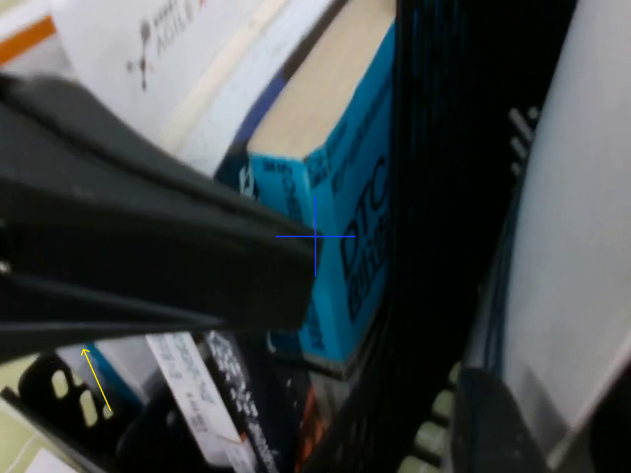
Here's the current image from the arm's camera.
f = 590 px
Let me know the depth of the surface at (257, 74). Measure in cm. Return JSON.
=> {"result_cm": 20.1}
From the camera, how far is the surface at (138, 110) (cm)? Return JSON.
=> {"result_cm": 18.9}
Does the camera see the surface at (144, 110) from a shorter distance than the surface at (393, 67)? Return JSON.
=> {"result": true}
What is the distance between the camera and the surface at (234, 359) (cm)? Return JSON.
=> {"result_cm": 21.6}
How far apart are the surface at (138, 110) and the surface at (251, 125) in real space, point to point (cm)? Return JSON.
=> {"result_cm": 3.6}
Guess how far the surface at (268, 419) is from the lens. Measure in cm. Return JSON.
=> {"result_cm": 24.3}
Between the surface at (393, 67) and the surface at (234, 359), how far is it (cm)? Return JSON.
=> {"result_cm": 12.4}
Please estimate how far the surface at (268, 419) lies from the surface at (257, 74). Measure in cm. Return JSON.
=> {"result_cm": 13.6}
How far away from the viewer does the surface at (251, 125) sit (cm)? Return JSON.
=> {"result_cm": 19.0}
